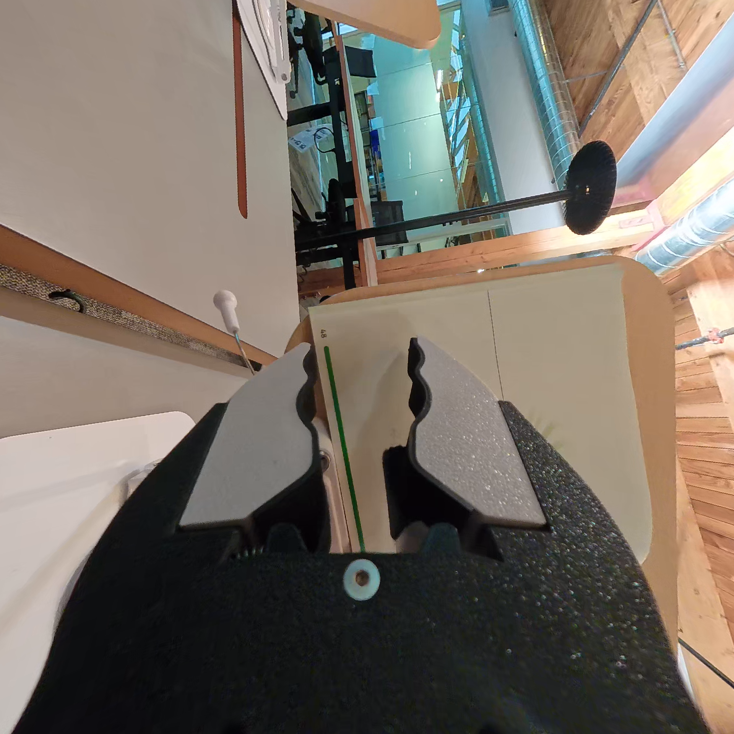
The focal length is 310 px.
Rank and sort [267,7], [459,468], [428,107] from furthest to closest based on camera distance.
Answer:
[428,107], [267,7], [459,468]

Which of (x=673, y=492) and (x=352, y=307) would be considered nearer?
(x=352, y=307)

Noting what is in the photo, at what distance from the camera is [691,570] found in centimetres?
293.3

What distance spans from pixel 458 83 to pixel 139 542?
6344 mm

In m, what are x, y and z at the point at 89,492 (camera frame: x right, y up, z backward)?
(-0.175, -0.079, -0.195)

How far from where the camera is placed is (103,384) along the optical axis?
0.216 m

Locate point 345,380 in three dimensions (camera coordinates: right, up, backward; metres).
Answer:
(-0.010, -0.006, -0.150)

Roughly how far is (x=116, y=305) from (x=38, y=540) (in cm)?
14.2

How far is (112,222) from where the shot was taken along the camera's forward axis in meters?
0.186

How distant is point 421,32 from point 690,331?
3.695 meters

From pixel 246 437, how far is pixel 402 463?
0.287ft

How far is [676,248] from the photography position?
1.913 meters

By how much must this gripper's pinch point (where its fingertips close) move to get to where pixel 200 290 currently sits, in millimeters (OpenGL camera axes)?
(-139, 54, -115)

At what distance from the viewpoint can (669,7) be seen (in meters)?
2.579

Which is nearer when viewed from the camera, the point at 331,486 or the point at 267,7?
the point at 331,486

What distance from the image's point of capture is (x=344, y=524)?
14.8cm

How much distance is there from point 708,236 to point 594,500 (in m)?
2.628

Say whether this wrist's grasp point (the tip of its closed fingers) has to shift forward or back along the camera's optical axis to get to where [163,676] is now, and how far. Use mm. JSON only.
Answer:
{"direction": "back", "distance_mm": 104}

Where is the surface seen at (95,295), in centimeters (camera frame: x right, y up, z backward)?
(-17.0, 4.5, -19.3)

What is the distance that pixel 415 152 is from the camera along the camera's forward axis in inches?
171.04

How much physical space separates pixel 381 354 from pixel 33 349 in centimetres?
20.1

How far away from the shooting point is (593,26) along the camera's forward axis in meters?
3.458

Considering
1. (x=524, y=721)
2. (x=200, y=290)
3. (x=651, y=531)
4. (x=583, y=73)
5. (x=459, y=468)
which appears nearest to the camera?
(x=524, y=721)

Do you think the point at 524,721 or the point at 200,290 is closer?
the point at 524,721

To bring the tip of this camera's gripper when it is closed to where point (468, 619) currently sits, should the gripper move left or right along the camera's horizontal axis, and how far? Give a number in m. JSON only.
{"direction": "right", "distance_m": 0.016}

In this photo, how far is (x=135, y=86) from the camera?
0.219 meters

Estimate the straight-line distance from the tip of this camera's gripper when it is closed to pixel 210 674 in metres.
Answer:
0.116
